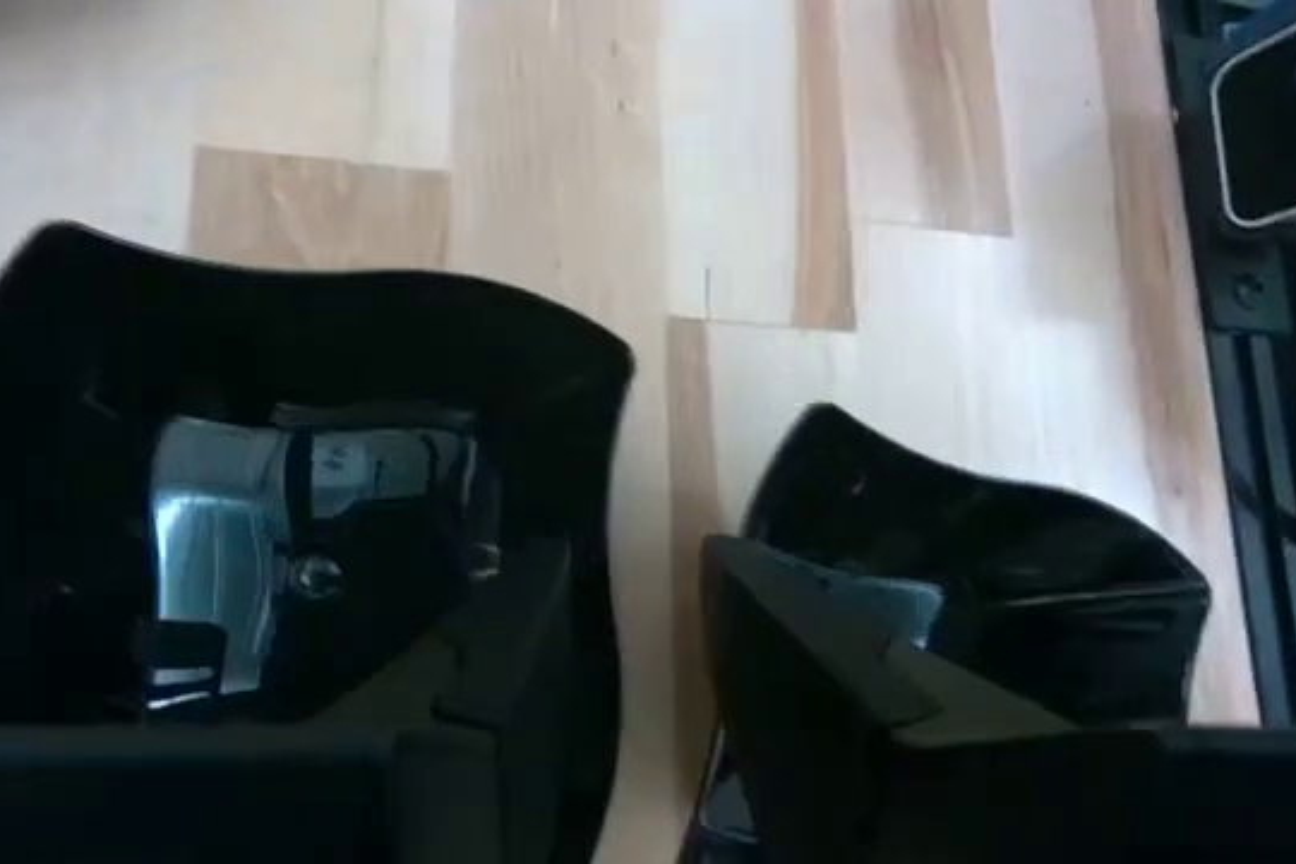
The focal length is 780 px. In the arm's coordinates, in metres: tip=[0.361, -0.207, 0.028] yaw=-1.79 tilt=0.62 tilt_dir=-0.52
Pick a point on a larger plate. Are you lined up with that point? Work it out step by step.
Larger plate: pixel (255, 481)
Going straight down, the gripper lands at: (587, 587)
Offset right in the image ≈ -0.056 m
Offset up in the image ≈ 0.015 m
Image right, in the arm's axes = (cos(yaw), sin(yaw)) = (cos(-1.79), sin(-1.79)) = (-0.217, -0.976)
Image up, in the arm's axes = (-sin(yaw), cos(yaw)) = (0.976, -0.217)
Move = offset right × image right + offset up × image up = -0.056 × (-0.217, -0.976) + 0.015 × (0.976, -0.217) = (0.027, 0.051) m
Goal = tip + move = (0.361, -0.207) + (0.027, 0.051) = (0.388, -0.156) m
Length of the move = √(0.027² + 0.051²) = 0.058 m
Lined up (within 0.02 m)? 0.058 ≥ 0.02, so no
